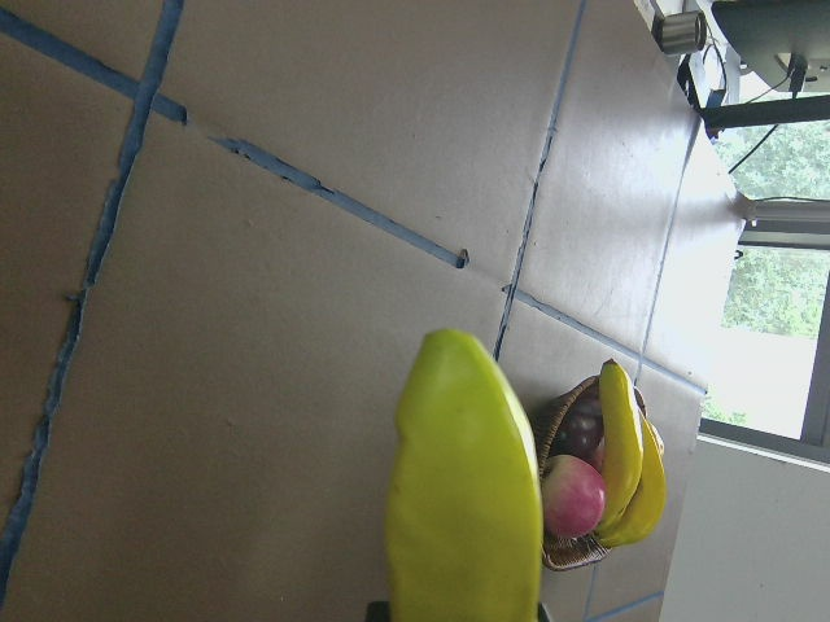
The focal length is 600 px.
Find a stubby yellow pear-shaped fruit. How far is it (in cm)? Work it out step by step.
Location: (464, 506)
Edge pixels: (393, 475), (537, 475)
Size in pixels = 537 - 393 = 144 px
Real size ~ 3.3 cm
Depth = focal length * real size / size in pixels = 600 * 3.3 / 144 = 13.8 cm
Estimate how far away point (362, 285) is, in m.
0.458
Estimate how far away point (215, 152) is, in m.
0.354
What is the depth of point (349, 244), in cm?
44.2
